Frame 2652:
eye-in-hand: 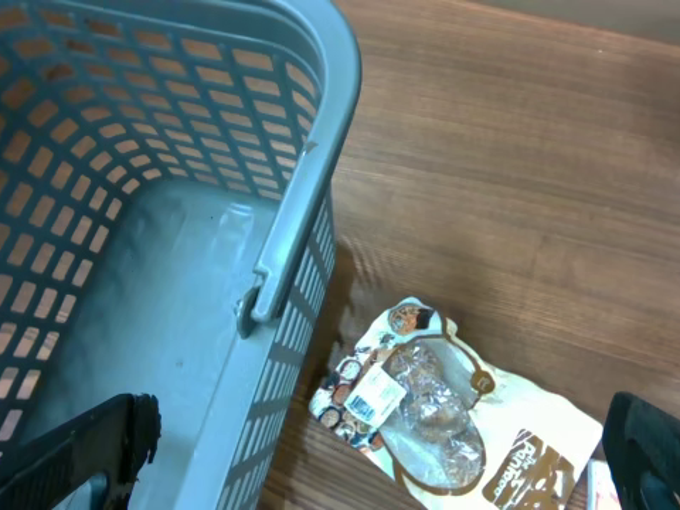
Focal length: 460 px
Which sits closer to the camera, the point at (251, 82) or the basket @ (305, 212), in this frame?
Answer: Closer: the basket @ (305, 212)
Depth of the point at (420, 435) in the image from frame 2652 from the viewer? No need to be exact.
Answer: Somewhere near 402 millimetres.
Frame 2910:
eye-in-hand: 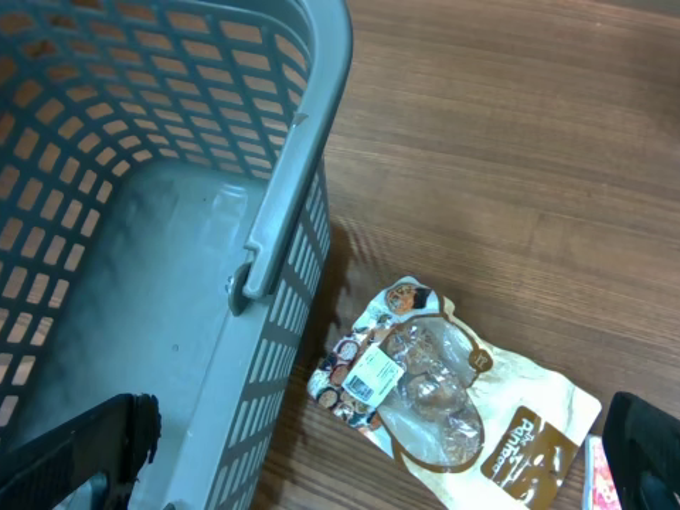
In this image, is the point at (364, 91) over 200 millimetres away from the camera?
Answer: Yes.
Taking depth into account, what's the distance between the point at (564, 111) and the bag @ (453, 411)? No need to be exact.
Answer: Close to 345 millimetres.
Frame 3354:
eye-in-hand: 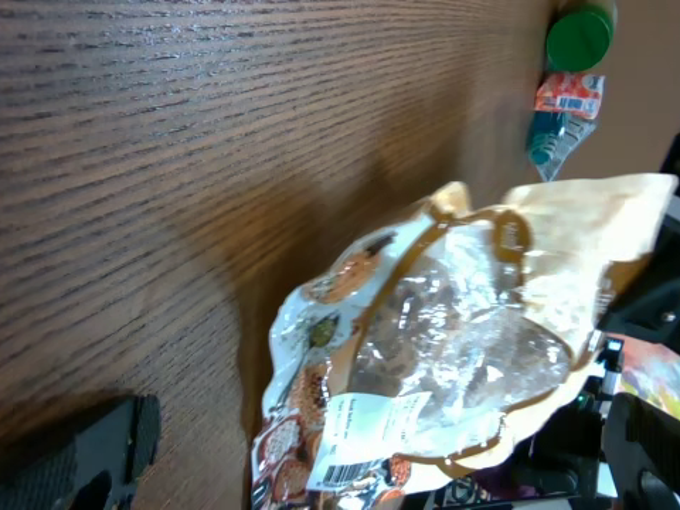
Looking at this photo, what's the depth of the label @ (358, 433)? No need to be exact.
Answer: I'd say 154 millimetres.
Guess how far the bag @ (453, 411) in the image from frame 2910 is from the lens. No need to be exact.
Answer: It's about 400 millimetres away.
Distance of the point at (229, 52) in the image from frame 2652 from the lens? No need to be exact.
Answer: Roughly 288 millimetres from the viewpoint.
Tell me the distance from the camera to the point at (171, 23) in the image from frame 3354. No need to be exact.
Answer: The camera is 86 millimetres from the point at (171, 23) in the image from frame 3354.
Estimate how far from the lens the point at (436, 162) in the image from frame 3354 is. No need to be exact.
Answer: The camera is 250 millimetres from the point at (436, 162) in the image from frame 3354.
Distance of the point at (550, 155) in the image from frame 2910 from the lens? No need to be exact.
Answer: The point at (550, 155) in the image from frame 2910 sits about 478 millimetres away.
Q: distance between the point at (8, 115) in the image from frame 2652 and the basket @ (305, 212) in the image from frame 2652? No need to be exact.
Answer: Approximately 302 millimetres.
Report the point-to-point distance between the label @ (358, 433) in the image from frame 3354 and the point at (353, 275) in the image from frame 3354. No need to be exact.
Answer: Looks like 56 millimetres.
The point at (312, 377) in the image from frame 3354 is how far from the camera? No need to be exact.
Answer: Looks like 143 millimetres.
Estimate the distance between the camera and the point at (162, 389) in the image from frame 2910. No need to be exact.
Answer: The point at (162, 389) in the image from frame 2910 sits about 449 millimetres away.
